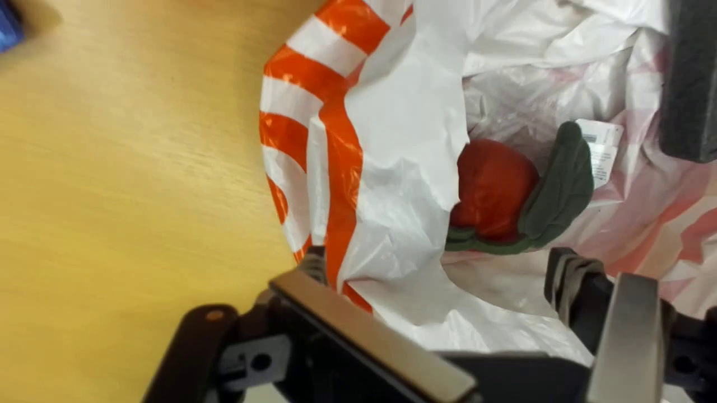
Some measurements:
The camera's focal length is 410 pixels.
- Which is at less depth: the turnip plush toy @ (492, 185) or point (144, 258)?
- the turnip plush toy @ (492, 185)
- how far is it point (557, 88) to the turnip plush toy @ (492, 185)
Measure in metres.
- about 0.078 m
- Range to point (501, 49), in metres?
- about 0.254 m
